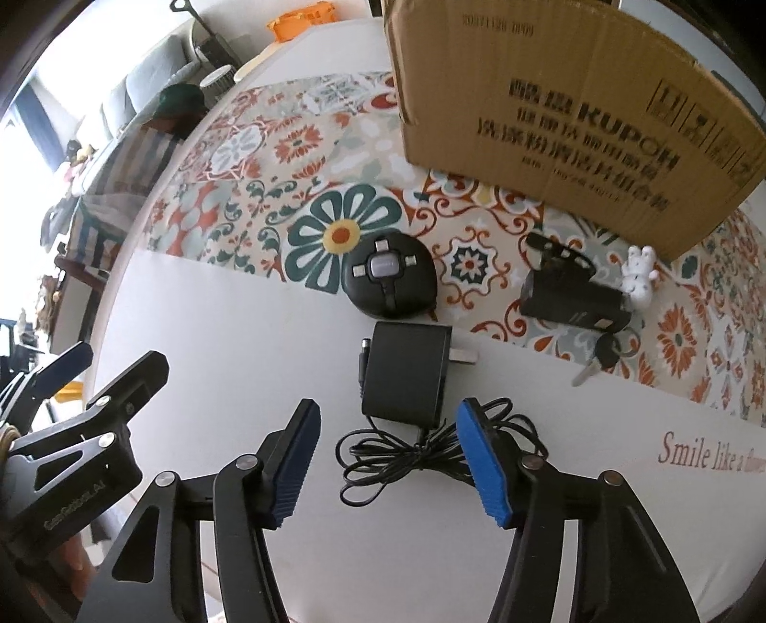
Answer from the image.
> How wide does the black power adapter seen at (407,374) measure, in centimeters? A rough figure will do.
Approximately 4 centimeters.
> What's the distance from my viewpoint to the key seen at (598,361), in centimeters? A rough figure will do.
The key seen at (598,361) sits about 15 centimeters away.
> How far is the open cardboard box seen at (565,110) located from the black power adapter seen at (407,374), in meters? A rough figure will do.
Straight line: 0.17 meters.
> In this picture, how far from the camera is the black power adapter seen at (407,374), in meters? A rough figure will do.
About 0.15 meters.
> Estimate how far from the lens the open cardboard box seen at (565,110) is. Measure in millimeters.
100 millimeters or so.
